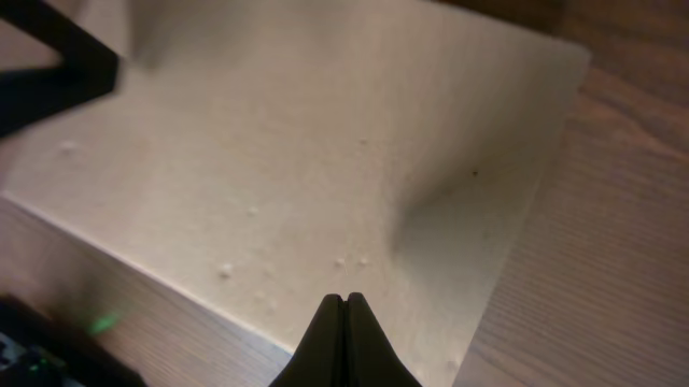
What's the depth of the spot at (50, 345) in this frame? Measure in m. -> Maybe 0.390 meters.
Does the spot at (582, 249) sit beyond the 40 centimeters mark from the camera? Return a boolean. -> false
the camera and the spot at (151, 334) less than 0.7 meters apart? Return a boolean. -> true
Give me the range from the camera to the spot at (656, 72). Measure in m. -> 0.191 meters from the camera.
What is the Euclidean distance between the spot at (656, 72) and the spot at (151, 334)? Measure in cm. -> Close to 44.7 centimeters.
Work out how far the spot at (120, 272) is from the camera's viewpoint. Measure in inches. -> That's 13.4 inches.
